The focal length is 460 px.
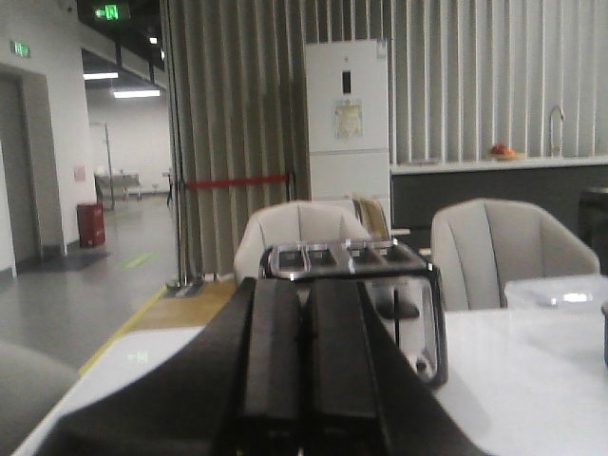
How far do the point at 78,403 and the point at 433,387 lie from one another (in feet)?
1.613

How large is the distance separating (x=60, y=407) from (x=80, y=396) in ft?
0.097

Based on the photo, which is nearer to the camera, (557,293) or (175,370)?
(175,370)

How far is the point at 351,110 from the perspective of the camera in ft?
10.693

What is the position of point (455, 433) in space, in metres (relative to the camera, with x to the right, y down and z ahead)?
(0.021, 0.032, 0.067)

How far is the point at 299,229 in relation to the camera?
1580 millimetres

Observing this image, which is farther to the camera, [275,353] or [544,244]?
[544,244]

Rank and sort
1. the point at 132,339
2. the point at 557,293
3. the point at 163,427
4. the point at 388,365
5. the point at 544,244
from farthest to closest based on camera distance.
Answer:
the point at 544,244
the point at 132,339
the point at 557,293
the point at 388,365
the point at 163,427

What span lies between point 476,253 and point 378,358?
4.639 ft

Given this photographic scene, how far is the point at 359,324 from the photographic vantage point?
3.77 inches

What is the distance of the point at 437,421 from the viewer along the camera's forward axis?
0.227 ft

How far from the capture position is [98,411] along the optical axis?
0.211 feet

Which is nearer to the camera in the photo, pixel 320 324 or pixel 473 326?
pixel 320 324

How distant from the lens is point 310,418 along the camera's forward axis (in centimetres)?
7.2

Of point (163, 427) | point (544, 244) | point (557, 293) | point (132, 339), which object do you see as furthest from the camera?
point (544, 244)

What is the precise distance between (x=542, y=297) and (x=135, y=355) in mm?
688

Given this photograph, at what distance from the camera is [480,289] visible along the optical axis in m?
1.381

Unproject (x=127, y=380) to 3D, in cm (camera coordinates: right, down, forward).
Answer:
(-26.7, 26.2, 70.8)

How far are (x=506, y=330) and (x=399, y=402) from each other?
876mm

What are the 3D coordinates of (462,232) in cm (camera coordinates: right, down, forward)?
(47.2, 7.6, 140.0)

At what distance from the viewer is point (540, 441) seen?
530 mm

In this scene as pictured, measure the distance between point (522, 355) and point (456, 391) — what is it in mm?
167

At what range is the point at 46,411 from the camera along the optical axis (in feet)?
2.234
